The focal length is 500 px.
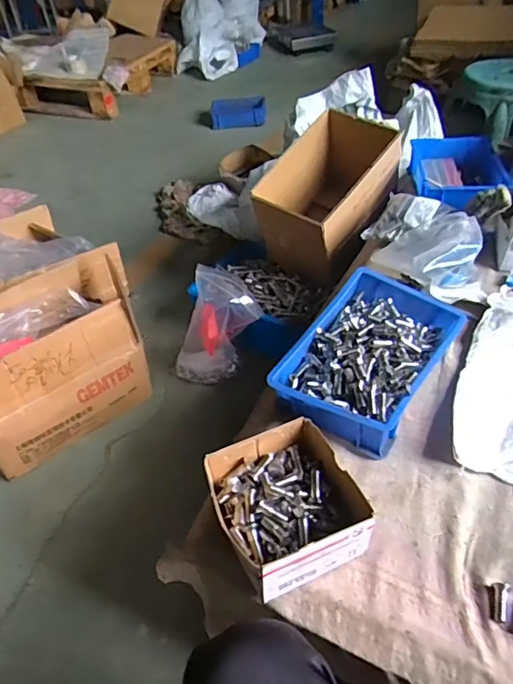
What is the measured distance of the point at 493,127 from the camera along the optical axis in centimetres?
172.3

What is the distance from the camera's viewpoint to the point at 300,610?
20.83 inches

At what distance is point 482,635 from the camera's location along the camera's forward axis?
0.491 metres

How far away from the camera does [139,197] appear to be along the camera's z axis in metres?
1.995

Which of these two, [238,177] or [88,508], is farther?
[238,177]

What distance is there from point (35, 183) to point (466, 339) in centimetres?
205.6

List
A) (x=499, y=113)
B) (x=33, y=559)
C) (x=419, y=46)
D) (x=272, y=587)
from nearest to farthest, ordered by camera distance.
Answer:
(x=272, y=587) → (x=33, y=559) → (x=499, y=113) → (x=419, y=46)

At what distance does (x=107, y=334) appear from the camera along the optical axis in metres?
1.012

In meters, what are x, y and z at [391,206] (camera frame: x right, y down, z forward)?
(0.279, -0.281, 1.039)

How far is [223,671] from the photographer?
0.375 metres

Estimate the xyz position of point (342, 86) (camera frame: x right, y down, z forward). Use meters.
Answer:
(0.261, -0.776, 1.530)

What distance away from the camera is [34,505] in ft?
3.194

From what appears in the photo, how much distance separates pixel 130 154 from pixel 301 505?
2.204 m

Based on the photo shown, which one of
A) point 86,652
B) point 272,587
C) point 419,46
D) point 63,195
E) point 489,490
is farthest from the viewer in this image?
point 419,46

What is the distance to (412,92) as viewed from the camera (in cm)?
161.1

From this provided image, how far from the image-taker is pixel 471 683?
1.532 feet

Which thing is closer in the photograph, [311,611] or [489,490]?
[311,611]

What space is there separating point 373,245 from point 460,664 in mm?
729

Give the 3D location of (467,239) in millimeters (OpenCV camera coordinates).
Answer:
(369, -178, 879)

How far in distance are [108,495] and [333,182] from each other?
93.0 cm

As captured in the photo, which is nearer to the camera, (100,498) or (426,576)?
(426,576)

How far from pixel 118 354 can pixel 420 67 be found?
218.2cm

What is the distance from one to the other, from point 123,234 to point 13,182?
0.819 m
